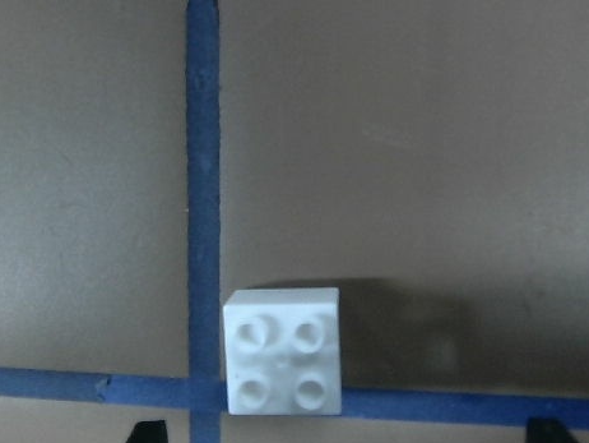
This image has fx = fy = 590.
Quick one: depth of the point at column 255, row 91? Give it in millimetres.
About 179 mm.
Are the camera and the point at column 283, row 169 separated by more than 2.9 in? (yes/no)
Yes.
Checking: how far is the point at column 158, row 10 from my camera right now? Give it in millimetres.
About 180 mm.
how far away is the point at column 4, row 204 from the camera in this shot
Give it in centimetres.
About 19.2 cm.
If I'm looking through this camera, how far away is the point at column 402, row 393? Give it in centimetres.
About 18.5 cm.
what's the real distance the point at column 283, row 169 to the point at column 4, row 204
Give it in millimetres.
About 92 mm.
